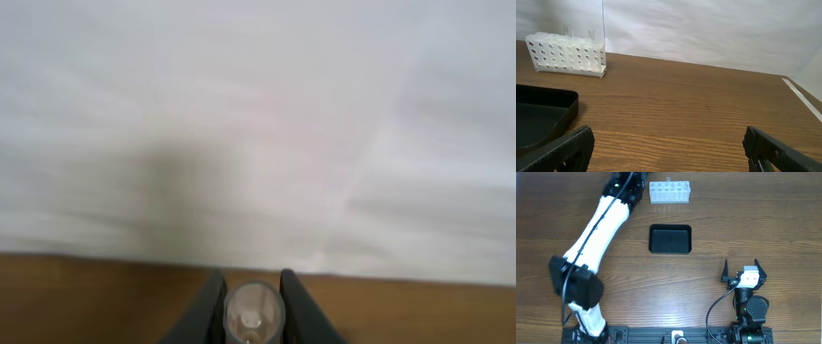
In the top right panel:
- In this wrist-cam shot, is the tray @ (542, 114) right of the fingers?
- no
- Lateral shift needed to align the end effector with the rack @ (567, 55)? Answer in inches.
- left by 11.5 inches
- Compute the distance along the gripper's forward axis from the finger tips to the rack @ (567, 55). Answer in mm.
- 306 millimeters
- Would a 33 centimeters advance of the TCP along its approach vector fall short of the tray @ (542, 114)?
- no
